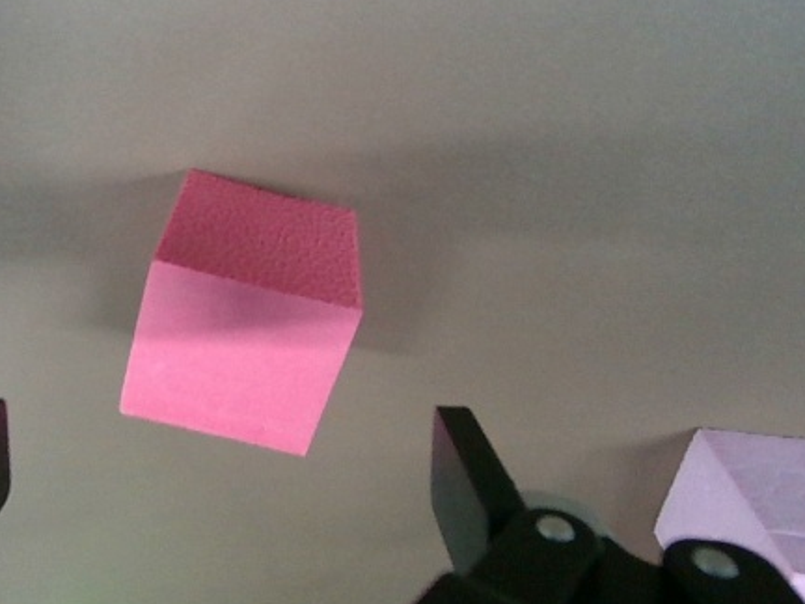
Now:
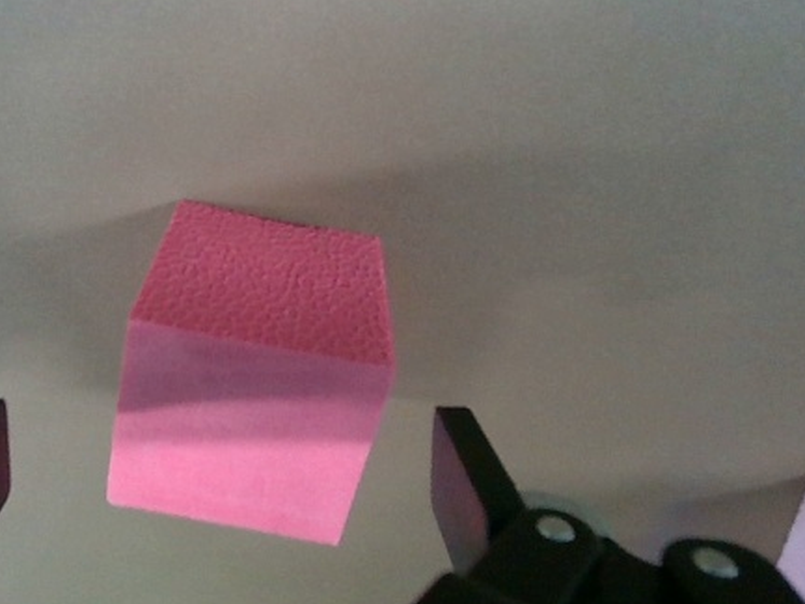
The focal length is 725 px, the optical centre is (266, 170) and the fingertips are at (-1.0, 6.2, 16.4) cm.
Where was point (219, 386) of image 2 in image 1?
[219, 320]
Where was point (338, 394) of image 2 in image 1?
[314, 331]
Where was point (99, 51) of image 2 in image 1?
[132, 37]
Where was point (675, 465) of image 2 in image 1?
[583, 417]
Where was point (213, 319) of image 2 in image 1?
[219, 265]
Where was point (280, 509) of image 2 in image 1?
[260, 424]
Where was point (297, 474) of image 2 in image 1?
[276, 396]
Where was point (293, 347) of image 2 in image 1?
[282, 291]
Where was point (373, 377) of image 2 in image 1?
[344, 318]
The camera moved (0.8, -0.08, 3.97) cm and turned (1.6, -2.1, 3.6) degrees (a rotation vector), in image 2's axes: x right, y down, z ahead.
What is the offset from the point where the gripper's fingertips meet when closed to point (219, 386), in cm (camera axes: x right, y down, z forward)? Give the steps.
Same point in image 1: (219, 320)
Lens distortion: small
With the camera's turn undone = (219, 320) rotated by (-1.6, 2.1, -3.6) degrees = (256, 343)
Shift in y = 343 − 386 = -43 px
Pixels from centre = 343 − 170 = 173 px
Depth = (focal length × move down − pixels from centre × move ahead) ÷ shift = (725 × (-0.08) − 173 × 3.97) ÷ (-43) = (-58 − 686.81) ÷ (-43) = -744.81 ÷ (-43) = 17.3 cm
Right of the camera = (x − centre x) × depth ÷ focal length = (219 − 266) × 17.3 ÷ 725 = -1.1 cm
Down from the camera = (y − centre y) × depth ÷ focal length = (386 − 170) × 17.3 ÷ 725 = 5.2 cm
From the fingertips = (right, down, depth) − fingertips = (-1.1, 5.2, 17.3) − (-1.0, 6.2, 16.4) = (-0.1, -1.0, 0.9) cm
Would the fingertips close on that exact spot? maybe
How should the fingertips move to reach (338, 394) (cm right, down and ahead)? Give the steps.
Same point in image 1: (314, 331)
Lens distortion: small
With the camera's turn undone = (314, 331) rotated by (-1.6, 2.1, -3.6) degrees = (352, 349)
Shift in y = 349 − 394 = -45 px
Pixels from centre = 349 − 170 = 179 px
Depth = (focal length × move down − pixels from centre × move ahead) ÷ shift = (725 × (-0.08) − 179 × 3.97) ÷ (-45) = (-58 − 710.63) ÷ (-45) = -768.63 ÷ (-45) = 17.1 cm
Right of the camera = (x − centre x) × depth ÷ focal length = (338 − 266) × 17.1 ÷ 725 = 1.7 cm
Down from the camera = (y − centre y) × depth ÷ focal length = (394 − 170) × 17.1 ÷ 725 = 5.3 cm
From the fingertips = (right, down, depth) − fingertips = (1.7, 5.3, 17.1) − (-1.0, 6.2, 16.4) = (2.7, -0.9, 0.7) cm
Would the fingertips close on that exact spot? maybe
